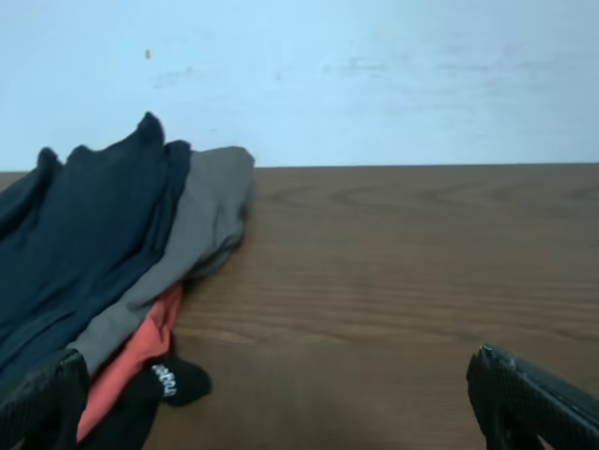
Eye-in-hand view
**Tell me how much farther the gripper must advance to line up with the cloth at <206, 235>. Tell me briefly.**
The cloth at <206, 235>: 10.5 in.

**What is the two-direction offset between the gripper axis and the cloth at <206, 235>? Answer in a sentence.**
You'd move 2.7 in left and 4.1 in down.

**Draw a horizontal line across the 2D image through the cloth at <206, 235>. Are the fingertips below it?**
Yep.

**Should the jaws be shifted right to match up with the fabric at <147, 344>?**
Nope

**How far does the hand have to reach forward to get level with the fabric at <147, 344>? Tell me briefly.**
5.6 in in the pointing direction.

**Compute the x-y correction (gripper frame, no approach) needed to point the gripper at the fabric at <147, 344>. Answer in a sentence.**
Move 3.5 in left and 4.8 in down.

